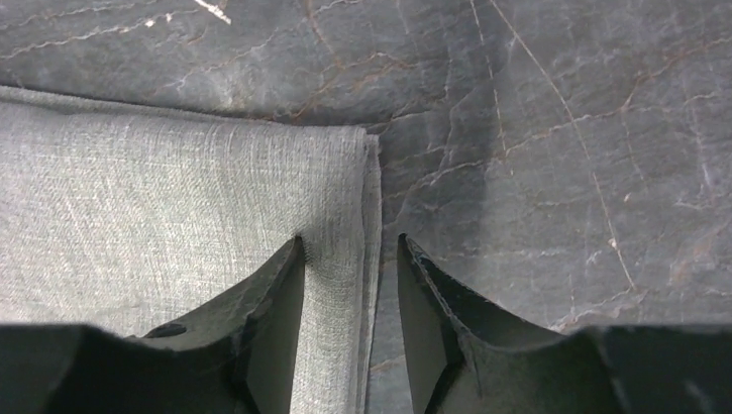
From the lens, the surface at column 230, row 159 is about 15.1 centimeters away.
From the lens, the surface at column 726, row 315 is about 15.9 centimeters away.
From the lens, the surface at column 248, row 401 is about 7.0 centimeters away.
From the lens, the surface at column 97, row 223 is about 16.5 centimeters away.
